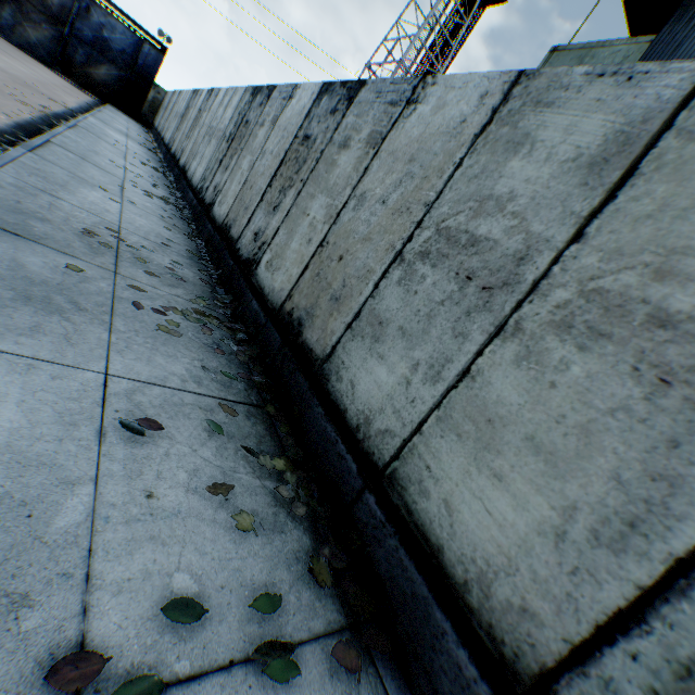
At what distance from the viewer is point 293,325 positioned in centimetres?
379

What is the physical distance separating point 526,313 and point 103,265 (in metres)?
4.18

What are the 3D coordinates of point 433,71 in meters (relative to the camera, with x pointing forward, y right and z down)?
(28.92, 7.19, -23.00)

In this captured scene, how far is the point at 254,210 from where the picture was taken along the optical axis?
18.8 feet

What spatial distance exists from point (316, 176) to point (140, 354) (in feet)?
10.1

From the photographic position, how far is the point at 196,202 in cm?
876

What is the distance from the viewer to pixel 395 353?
2.63 m

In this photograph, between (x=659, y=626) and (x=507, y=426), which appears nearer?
(x=659, y=626)

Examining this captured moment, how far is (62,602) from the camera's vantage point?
1313 millimetres

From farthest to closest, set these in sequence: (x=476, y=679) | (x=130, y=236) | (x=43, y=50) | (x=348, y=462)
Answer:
(x=43, y=50), (x=130, y=236), (x=348, y=462), (x=476, y=679)

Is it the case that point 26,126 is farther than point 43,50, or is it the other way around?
point 43,50

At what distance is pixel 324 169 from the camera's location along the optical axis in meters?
4.39

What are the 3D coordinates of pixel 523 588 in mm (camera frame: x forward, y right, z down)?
(1638, 832, 1134)

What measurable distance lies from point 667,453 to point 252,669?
6.46 feet

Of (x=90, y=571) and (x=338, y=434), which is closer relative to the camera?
(x=90, y=571)

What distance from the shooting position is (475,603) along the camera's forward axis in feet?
5.78

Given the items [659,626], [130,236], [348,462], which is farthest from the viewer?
[130,236]

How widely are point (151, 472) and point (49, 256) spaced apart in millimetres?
2668

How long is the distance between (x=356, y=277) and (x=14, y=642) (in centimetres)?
292

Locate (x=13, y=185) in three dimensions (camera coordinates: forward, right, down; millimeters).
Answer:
(4180, -4016, -1953)

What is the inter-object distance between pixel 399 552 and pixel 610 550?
1084 mm

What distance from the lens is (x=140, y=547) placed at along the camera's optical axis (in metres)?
1.63

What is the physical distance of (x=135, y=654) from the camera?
4.30 ft
